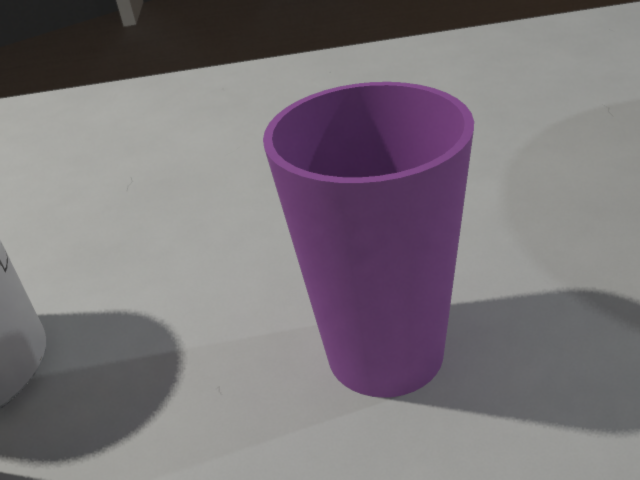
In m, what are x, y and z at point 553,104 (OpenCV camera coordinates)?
(0.149, -0.087, 0.440)

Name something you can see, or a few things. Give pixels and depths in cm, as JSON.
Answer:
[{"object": "cup", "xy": [375, 224], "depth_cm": 20.6}]

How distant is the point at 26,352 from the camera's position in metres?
0.286

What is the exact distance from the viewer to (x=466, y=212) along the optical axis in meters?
0.357

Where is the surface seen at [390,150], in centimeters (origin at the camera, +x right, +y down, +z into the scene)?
(2.7, -3.4, 25.9)

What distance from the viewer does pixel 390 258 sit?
21.6cm

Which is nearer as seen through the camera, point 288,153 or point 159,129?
point 288,153

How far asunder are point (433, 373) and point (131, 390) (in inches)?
4.86

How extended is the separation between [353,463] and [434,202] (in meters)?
0.100

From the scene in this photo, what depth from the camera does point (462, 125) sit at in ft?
0.727

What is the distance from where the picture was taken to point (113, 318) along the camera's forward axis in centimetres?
32.2

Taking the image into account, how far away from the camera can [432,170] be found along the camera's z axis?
199mm

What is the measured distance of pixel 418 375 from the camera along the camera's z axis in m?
0.261

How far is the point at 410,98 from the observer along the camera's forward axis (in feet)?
0.802

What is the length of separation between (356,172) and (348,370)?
7.6cm

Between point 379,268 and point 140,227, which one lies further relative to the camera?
point 140,227

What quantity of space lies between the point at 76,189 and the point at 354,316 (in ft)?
0.830
